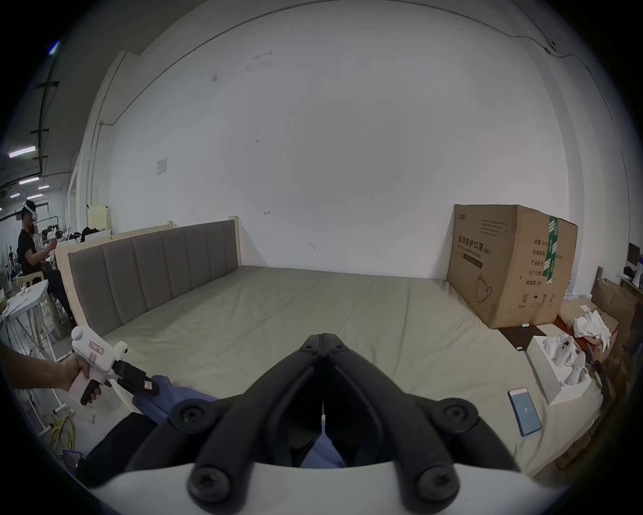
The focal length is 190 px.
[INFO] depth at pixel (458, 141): 0.87 metres.
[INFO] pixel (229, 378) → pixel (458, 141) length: 1.62 metres.
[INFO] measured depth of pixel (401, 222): 1.10 metres.
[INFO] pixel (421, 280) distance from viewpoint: 1.08 metres.
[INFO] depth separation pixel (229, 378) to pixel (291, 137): 0.72 metres.
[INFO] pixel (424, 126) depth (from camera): 0.90 metres.
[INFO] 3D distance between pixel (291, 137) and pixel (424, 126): 0.88 metres.
